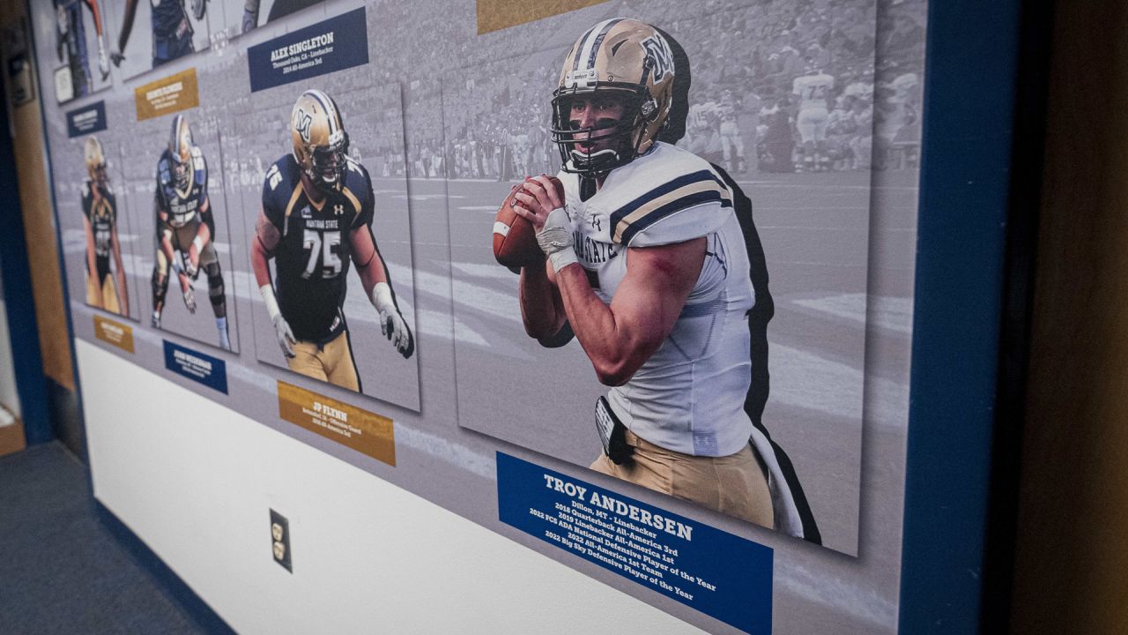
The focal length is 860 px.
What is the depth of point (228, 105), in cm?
150.0
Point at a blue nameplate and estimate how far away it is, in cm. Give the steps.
Location: (641, 542)
Endpoints: (498, 479), (770, 599)
Size in the image = √((770 - 498)² + (599 - 479)²) = 297 px
Actual size ≈ 32.8 cm
Distance = focal length · actual size / size in the image = 860 · 32.8 / 297 = 95.0 cm
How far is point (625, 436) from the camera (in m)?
0.937
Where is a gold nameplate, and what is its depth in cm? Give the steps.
Location: (338, 422)
Endpoints: (278, 394), (395, 447)
Size in the image = √((395 - 278)² + (447 - 394)²) = 128 px
Actual size ≈ 20.5 cm
Distance = focal length · actual size / size in the image = 860 · 20.5 / 128 = 137.7 cm
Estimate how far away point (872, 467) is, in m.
0.769
